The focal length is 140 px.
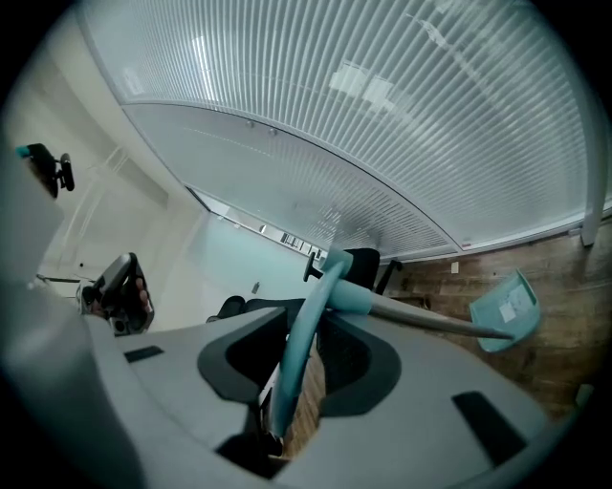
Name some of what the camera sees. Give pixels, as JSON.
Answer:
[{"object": "pan", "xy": [506, 310]}]

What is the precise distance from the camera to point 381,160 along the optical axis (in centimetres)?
41.1

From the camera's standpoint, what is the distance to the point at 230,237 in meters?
2.201

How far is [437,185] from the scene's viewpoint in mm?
371

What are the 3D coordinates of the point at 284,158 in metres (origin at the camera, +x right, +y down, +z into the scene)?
(-0.097, -0.352, 0.570)

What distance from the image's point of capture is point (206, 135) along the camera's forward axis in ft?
1.829

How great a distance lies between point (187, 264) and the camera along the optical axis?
195.5 cm

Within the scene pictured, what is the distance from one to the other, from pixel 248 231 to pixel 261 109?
82.30 inches

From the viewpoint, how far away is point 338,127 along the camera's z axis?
36.5cm

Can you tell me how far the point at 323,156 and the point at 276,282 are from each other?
1997mm

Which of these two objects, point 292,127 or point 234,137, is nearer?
point 292,127

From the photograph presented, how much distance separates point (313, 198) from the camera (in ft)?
2.546

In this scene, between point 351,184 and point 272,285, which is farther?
point 272,285

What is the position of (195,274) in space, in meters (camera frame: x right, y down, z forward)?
(-1.781, 0.558, 1.944)

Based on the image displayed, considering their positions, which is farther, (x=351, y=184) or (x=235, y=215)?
(x=235, y=215)

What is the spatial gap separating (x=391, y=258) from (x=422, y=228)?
0.489m

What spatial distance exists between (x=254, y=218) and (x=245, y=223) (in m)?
0.951

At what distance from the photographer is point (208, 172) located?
921 millimetres
